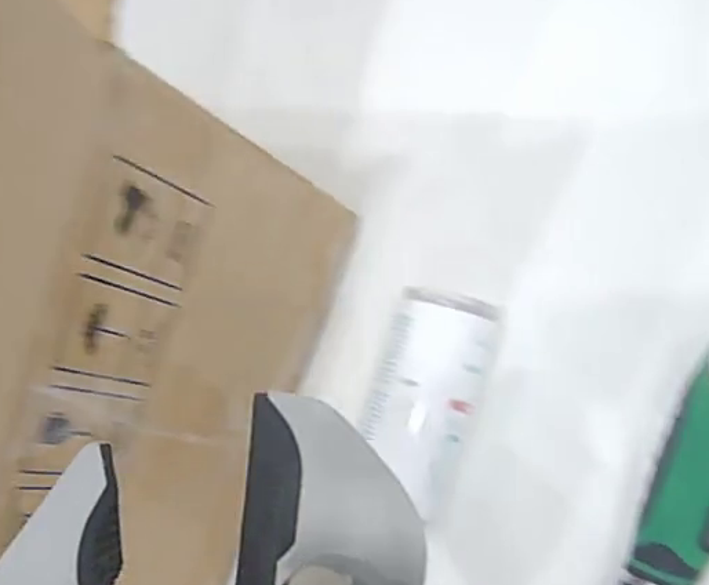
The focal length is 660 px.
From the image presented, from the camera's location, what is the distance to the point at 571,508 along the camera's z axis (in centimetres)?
27.0

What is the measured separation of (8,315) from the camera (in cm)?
17.9

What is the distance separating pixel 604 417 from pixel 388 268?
0.115 metres

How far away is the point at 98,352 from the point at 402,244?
15.8 centimetres

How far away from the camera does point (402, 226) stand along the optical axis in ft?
1.089

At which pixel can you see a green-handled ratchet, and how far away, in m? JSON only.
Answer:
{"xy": [701, 460], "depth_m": 0.234}

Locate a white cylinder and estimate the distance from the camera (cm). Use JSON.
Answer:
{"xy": [436, 378], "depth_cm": 27.4}

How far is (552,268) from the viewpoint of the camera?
11.60 inches

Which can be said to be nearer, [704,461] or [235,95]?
[704,461]

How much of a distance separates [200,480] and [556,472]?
0.497ft

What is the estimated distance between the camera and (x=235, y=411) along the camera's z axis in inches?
11.85

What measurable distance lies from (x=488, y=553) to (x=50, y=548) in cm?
22.9

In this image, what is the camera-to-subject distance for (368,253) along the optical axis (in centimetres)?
33.8

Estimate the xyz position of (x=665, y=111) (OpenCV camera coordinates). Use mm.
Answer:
(115, -66, 288)

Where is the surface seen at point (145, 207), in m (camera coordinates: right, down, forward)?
(-0.071, -0.028, 0.225)

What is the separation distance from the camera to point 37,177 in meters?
0.177

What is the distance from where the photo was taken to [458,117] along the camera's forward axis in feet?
1.084

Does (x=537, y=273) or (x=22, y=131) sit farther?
(x=537, y=273)

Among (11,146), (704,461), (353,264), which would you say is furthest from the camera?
(353,264)
